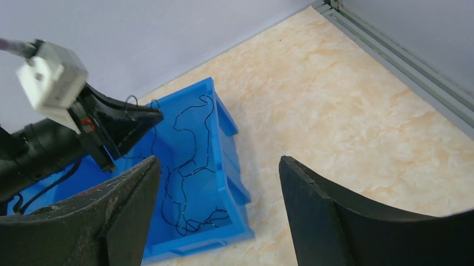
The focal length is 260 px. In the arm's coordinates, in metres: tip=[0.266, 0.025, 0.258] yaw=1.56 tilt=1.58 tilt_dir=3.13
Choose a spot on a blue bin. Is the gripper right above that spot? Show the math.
Blue bin: pixel (200, 221)
Where the gripper would land: (303, 258)
Error right in the picture ≈ -0.148 m
Error up in the picture ≈ 0.065 m
Picture right, in the arm's axes = (cos(yaw), sin(yaw)) = (cos(1.56), sin(1.56)) = (0.011, 1.000)
Picture up, in the arm's axes = (-sin(yaw), cos(yaw)) = (-1.000, 0.011)
Move = error right × picture right + error up × picture up = -0.148 × (0.011, 1.000) + 0.065 × (-1.000, 0.011) = (-0.067, -0.147) m
New position = tip + move = (0.266, 0.025) + (-0.067, -0.147) = (0.199, -0.122) m
Distance to move = √((-0.067)² + (-0.147)²) = 0.162 m
Lined up (within 0.02 m)? 0.162 ≥ 0.02, so no
